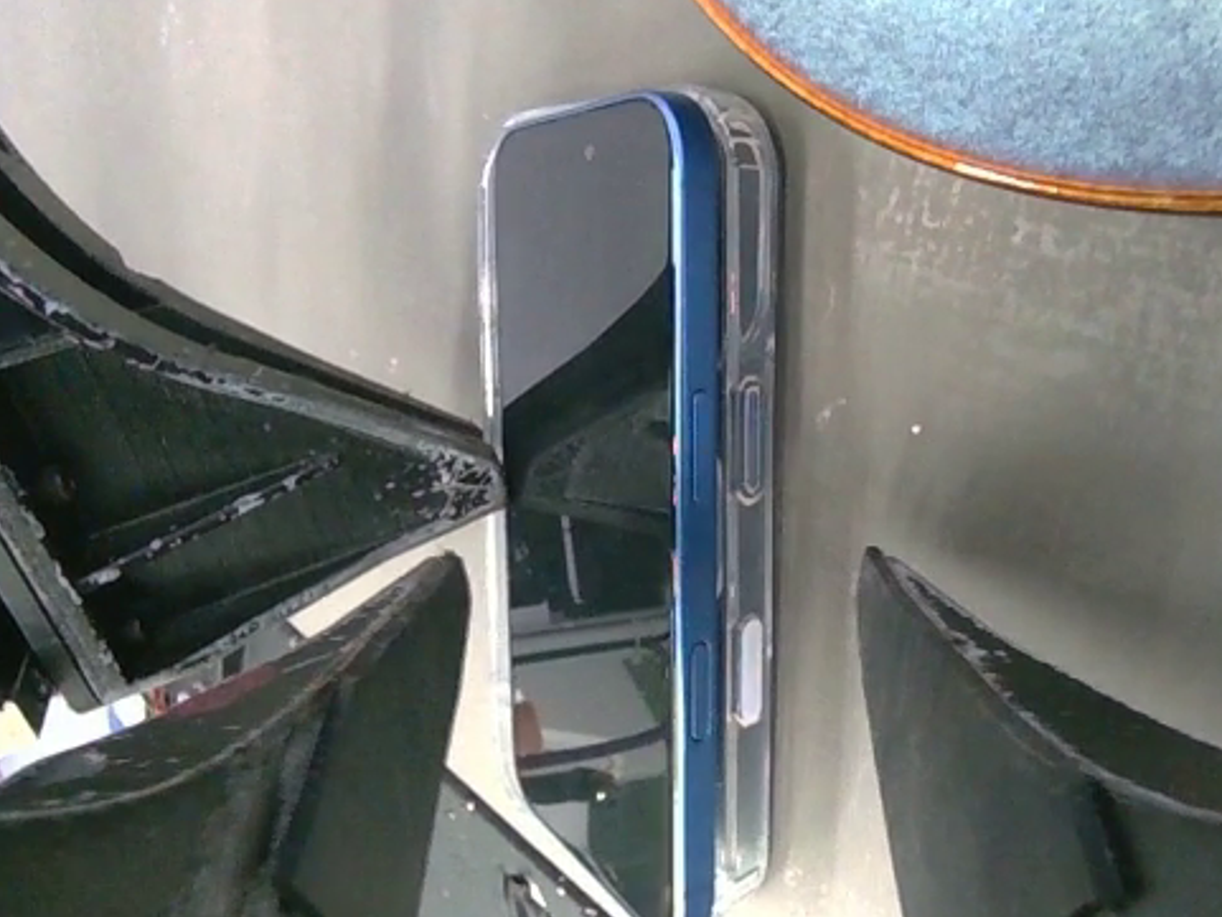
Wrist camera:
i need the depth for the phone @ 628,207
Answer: 163 millimeters
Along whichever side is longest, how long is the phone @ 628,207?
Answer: 144 millimeters
